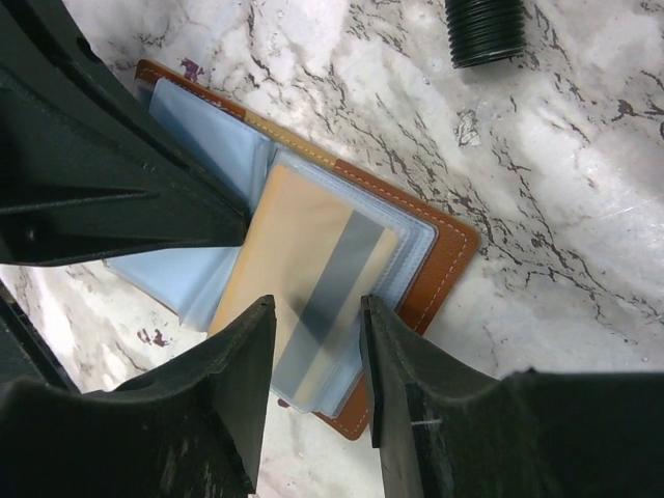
**Question:** I'd like the distance from the camera to point (151,165).
(A) 231 mm
(B) 135 mm
**Answer:** (B) 135 mm

**Question:** I'd like the distance from the camera to point (626,89).
(A) 113 mm
(B) 61 mm
**Answer:** (A) 113 mm

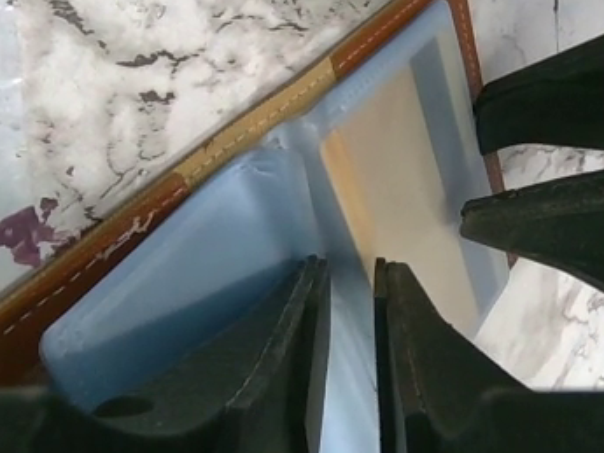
**Question:** I'd like the distance from the camera to point (412,257).
(A) 72 mm
(B) 271 mm
(C) 112 mm
(D) 175 mm
**Answer:** (D) 175 mm

**Question:** I'd like the distance from the camera to point (323,216).
(A) 246 mm
(B) 91 mm
(C) 56 mm
(D) 150 mm
**Answer:** (D) 150 mm

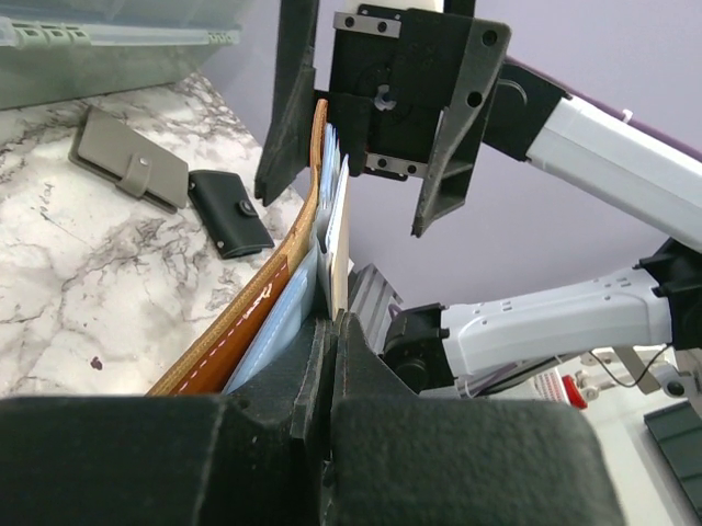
**Question:** I'd like the distance from the camera to point (514,255).
(A) 693 mm
(B) 1062 mm
**Answer:** (A) 693 mm

**Question:** I'd like the distance from the camera to point (354,231).
(A) 87 mm
(B) 179 mm
(C) 749 mm
(D) 366 mm
**Answer:** (C) 749 mm

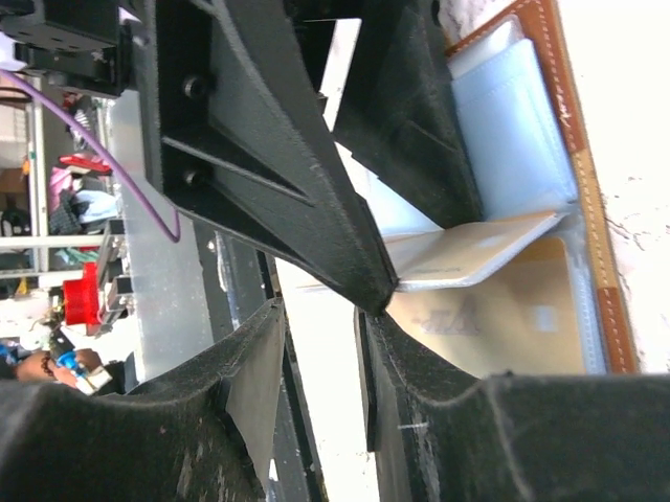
**Question:** I'd like the distance from the camera to point (164,162).
(A) 68 mm
(B) 21 mm
(C) 38 mm
(D) 122 mm
**Answer:** (D) 122 mm

**Question:** I'd like the distance from the camera to point (185,197).
(A) 71 mm
(B) 132 mm
(C) 245 mm
**Answer:** (B) 132 mm

